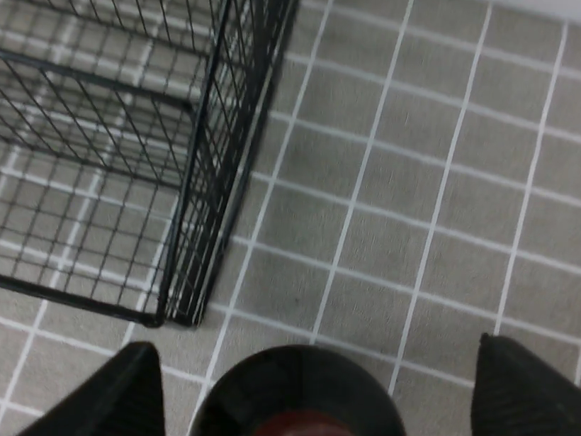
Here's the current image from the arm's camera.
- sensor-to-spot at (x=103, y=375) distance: 10 cm
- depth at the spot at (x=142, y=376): 10 cm
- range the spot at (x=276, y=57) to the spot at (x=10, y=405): 25 cm
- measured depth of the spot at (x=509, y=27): 41 cm
